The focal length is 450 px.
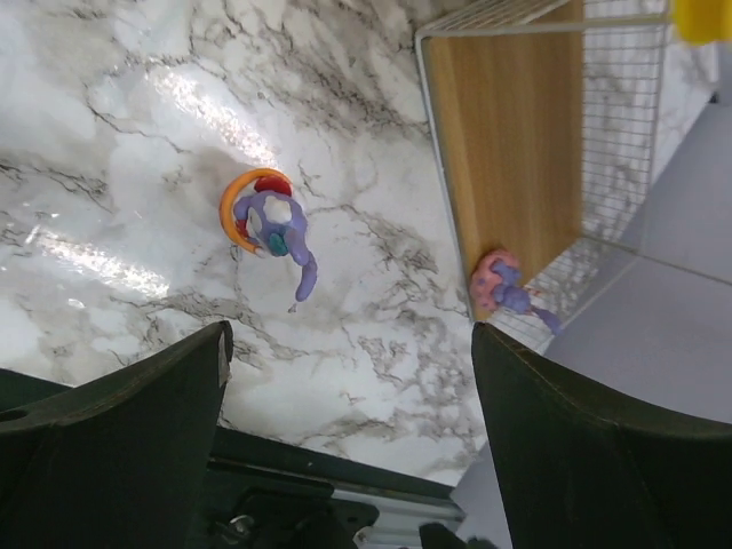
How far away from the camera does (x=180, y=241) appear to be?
28.0 cm

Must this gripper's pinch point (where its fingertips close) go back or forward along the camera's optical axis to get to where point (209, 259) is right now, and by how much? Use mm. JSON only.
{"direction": "forward", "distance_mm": 147}

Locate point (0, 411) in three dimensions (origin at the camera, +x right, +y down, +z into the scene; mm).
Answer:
(-214, 76, 258)

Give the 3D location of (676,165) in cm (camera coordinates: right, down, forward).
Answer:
(46.5, -17.3, 66.9)

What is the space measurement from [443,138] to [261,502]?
0.352m

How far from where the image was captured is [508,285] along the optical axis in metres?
0.432

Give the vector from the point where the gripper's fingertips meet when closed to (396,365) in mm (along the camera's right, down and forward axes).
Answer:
(34, 67, 302)

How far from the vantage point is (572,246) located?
57.3cm

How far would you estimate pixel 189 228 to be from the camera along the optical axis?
0.280m

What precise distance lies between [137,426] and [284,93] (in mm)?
244

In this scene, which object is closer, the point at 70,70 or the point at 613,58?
the point at 70,70

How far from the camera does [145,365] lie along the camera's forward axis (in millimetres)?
108

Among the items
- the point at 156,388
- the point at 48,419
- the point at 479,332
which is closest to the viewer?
the point at 48,419

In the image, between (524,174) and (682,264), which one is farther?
(682,264)

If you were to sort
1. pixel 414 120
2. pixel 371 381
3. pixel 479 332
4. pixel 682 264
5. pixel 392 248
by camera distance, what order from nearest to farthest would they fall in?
pixel 479 332, pixel 414 120, pixel 392 248, pixel 371 381, pixel 682 264

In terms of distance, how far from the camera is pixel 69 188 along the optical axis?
0.772ft

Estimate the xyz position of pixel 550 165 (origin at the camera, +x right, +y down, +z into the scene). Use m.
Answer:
(0.187, -0.118, 0.460)

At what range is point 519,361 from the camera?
0.108 meters

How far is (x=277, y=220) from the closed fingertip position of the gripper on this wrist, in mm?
106

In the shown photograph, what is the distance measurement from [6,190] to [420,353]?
14.21 inches

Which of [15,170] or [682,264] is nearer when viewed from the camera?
[15,170]

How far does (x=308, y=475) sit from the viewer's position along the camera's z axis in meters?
0.439

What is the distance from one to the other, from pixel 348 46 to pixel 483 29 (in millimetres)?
88

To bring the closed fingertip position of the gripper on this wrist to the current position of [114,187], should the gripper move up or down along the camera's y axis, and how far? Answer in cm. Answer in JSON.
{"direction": "up", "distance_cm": 7.1}

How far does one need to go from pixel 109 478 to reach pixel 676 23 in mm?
169

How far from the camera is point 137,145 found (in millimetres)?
247

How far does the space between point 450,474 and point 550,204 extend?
1.235 ft
